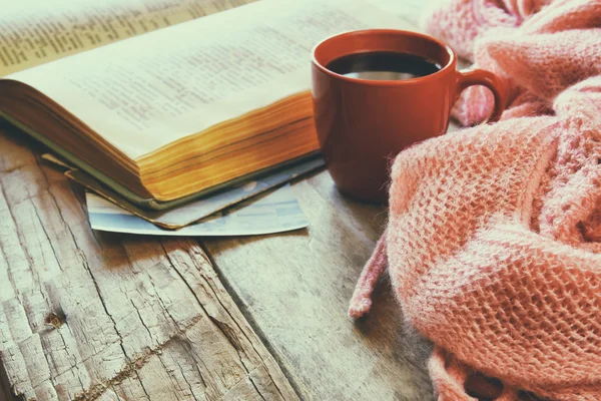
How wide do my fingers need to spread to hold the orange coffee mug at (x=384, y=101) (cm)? 8
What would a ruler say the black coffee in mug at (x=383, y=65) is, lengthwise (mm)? 70
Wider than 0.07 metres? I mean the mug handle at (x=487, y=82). Nope
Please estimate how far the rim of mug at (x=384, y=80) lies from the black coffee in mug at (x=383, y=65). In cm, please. 5
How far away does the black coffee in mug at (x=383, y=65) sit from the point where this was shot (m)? 0.55
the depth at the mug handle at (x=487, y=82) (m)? 0.53
